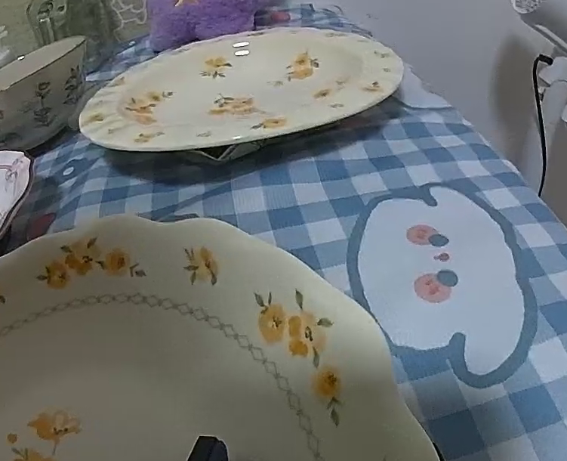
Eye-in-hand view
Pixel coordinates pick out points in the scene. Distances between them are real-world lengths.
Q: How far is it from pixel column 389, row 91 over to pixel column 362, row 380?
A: Around 0.179 m.
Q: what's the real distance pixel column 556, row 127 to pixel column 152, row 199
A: Around 0.537 m.
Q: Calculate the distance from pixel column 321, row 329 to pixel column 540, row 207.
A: Around 0.142 m.
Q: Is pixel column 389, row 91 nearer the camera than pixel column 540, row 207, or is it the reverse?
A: Pixel column 540, row 207.
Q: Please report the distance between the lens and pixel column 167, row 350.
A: Around 0.146 m.
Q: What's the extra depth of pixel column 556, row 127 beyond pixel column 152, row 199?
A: Around 0.298 m.
